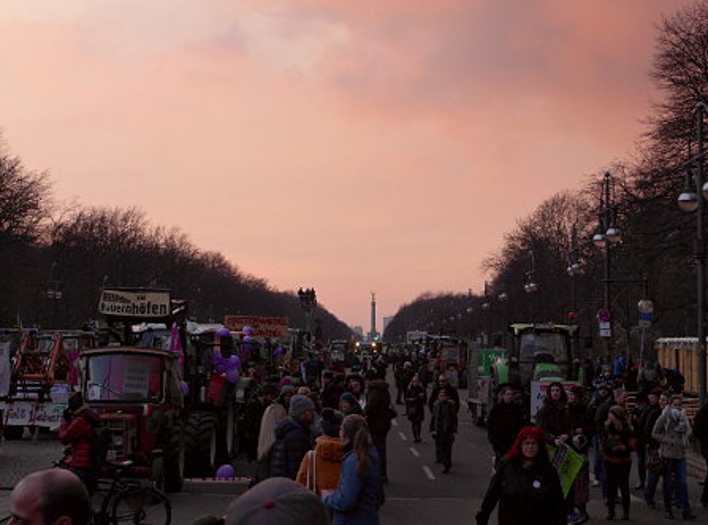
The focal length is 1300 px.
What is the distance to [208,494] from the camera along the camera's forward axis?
21.3 meters

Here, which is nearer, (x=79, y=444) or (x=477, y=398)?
(x=79, y=444)

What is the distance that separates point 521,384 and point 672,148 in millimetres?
9801

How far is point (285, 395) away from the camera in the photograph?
21.3 metres

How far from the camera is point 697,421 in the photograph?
20431mm

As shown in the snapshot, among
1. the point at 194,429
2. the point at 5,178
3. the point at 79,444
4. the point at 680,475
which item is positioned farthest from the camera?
the point at 5,178

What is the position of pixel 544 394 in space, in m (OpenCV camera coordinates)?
(2.96, 2.05, 20.19)

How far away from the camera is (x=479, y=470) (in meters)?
26.5

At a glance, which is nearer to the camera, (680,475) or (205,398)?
(680,475)

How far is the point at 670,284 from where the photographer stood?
76921 millimetres

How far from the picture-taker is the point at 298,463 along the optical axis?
12.5m

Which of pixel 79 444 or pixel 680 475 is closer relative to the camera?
pixel 79 444

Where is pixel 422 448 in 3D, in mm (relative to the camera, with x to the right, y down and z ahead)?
(1734, 4722, 32973)

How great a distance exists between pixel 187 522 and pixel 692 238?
2677 centimetres

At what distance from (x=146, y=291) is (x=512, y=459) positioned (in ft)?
54.5

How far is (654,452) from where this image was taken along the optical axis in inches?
783

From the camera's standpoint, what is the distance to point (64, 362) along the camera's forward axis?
43.5m

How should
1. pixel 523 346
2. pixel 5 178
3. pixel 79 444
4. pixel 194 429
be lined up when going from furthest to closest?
pixel 5 178, pixel 523 346, pixel 194 429, pixel 79 444

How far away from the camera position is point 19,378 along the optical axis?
3970cm

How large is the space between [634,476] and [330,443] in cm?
1605

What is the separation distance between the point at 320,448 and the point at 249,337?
130ft

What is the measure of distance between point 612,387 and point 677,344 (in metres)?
31.6

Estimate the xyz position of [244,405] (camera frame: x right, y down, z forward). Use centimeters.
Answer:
(-253, 329, 2985)
